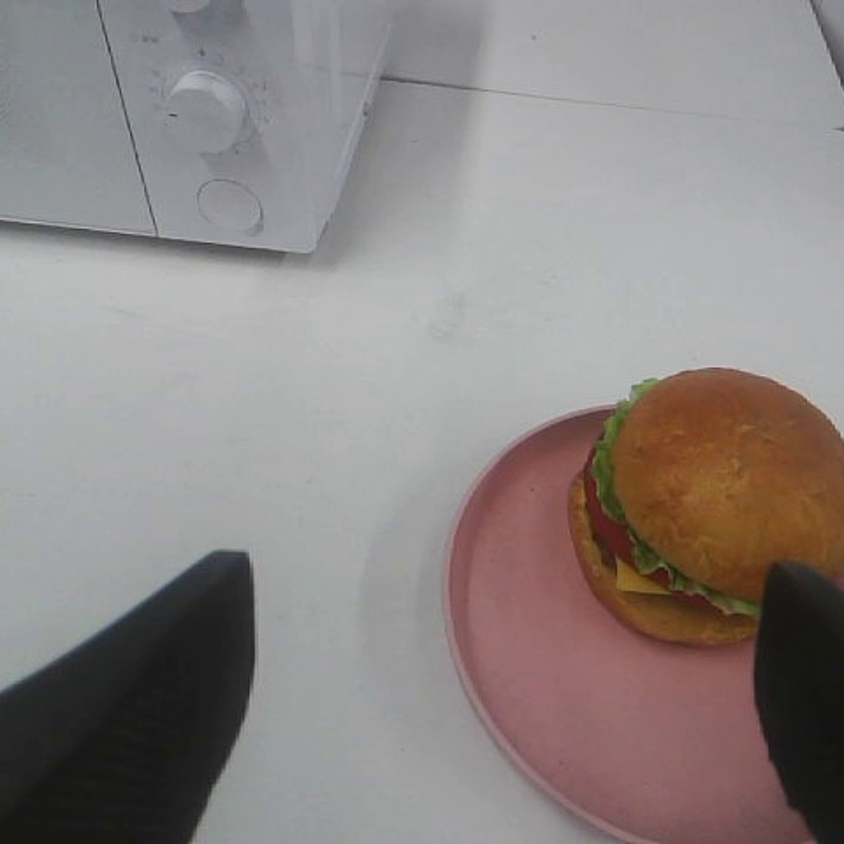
From the wrist cam's point of view, where is the round pink plate at (535, 705) relative to the gripper's aim, horizontally and vertically?
[A] right by 1 centimetre / down by 17 centimetres [B] right by 1 centimetre / up by 17 centimetres

[A]

is the gripper right of the burger at (720, 502)
[A] No [B] Yes

[A]

Forward distance along the gripper's pointing direction, fingertips to the burger at (720, 502)?
[A] 19 centimetres [B] 5 centimetres [C] 9 centimetres

[A]

From the camera, how far is the round pink plate at (535, 705)?
[A] 35 centimetres [B] 62 centimetres [C] 191 centimetres [D] 109 centimetres

[A]

